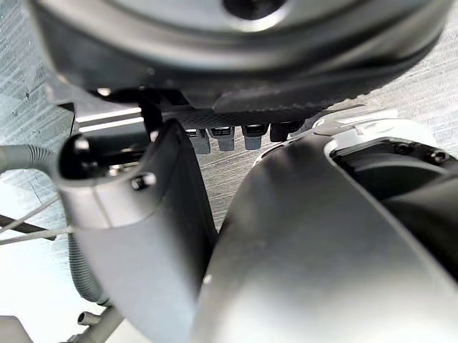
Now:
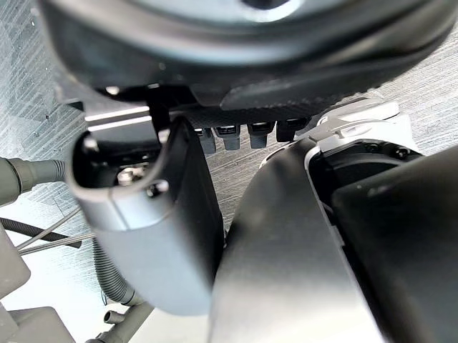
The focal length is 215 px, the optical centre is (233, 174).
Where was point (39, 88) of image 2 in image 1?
[20, 64]
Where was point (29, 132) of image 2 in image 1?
[7, 110]
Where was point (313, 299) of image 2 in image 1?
out of view
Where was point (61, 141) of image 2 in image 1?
[42, 122]
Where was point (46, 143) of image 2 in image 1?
[24, 124]
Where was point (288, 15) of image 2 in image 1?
moved
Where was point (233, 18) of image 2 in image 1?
moved
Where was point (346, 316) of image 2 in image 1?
out of view
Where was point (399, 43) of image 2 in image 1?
on the gripper
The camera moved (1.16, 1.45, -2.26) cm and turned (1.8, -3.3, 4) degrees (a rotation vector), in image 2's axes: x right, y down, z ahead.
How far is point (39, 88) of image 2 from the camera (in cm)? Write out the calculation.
Match in image 1: (20, 64)
Lens distortion: too large to triangulate
Depth by eye ≈ 94.3 cm
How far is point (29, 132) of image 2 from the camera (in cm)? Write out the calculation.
Match in image 1: (7, 110)
Lens distortion: small
Without the rotation = (7, 110) rotated by (-1.8, 3.3, -4) degrees = (30, 135)
Disparity in y = 135 − 132 = 3 px, too small to triangulate
Depth by eye ≈ 103.4 cm
